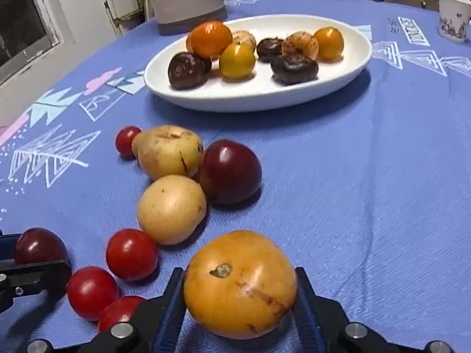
Question: If you ran np.fliplr on the photo, which side would the paper cup at pixel (x=453, y=30) appear on, left or right?
Answer: Left

Question: Suppose a camera move to centre the paper cup at pixel (x=453, y=30) is too large. Which side of centre will the paper cup at pixel (x=453, y=30) end up on, right or left?
Answer: Left

Question: Which side edge, right or left, would the small red tomato at pixel (x=91, y=288) leave the frame through if it took the shortest horizontal path out?
Answer: Left

Question: With image rows numbered from the top starting at zero, is the row number of the paper cup at pixel (x=453, y=30) larger than that of the small red tomato at pixel (x=91, y=288)?
Answer: No

Question: If the orange-yellow fruit at pixel (x=240, y=281) and the small red tomato at pixel (x=91, y=288) were packed into a tray keeping their left-to-right order from the photo, which end would the small red tomato at pixel (x=91, y=288) go in, right or left?
Answer: Left

Question: In a camera frame with z pointing forward, is the z-offset from the paper cup at pixel (x=453, y=30) to the orange-yellow fruit at pixel (x=240, y=281) positive or negative?
Answer: Negative

